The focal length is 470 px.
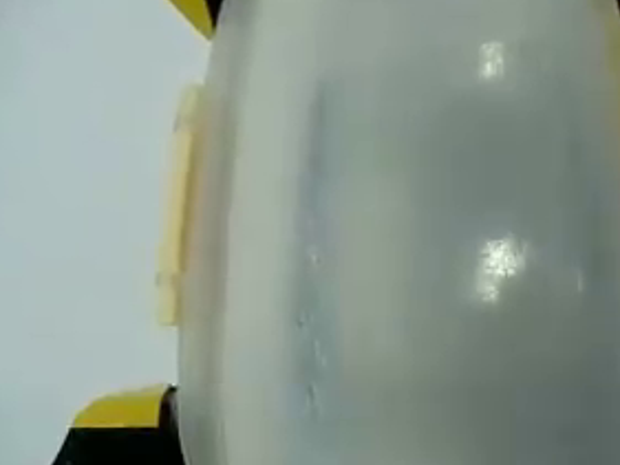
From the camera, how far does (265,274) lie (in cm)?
11.1

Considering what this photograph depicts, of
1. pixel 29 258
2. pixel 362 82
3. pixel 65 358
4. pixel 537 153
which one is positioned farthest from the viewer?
pixel 29 258

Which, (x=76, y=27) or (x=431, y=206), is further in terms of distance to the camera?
(x=76, y=27)

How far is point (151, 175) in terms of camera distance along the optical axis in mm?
224

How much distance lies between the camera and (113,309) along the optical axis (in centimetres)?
21.9

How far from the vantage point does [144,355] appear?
0.675 feet

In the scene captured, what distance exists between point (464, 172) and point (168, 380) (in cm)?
16.3

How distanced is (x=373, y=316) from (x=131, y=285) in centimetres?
15.7

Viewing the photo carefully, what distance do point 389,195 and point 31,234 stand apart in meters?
0.258

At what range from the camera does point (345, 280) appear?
0.102 m

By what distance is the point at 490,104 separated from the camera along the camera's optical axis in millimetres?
94

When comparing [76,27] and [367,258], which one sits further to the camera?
[76,27]

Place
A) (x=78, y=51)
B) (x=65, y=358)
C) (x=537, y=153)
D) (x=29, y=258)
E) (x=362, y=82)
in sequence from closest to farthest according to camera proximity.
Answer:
(x=537, y=153) → (x=362, y=82) → (x=65, y=358) → (x=29, y=258) → (x=78, y=51)

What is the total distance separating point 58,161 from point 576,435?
29.6 cm

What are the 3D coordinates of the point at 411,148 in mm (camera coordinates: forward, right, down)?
(101, 22, -19)

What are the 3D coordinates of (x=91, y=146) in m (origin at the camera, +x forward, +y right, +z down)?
(0.253, -0.131, -0.045)

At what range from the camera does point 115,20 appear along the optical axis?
276mm

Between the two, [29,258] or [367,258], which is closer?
[367,258]

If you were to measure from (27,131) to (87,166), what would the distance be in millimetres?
98

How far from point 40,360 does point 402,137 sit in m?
0.254

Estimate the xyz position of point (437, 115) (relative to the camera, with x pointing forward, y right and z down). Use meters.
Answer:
(0.099, 0.028, -0.026)

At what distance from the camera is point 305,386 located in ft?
0.328

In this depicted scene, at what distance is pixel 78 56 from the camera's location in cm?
28.6
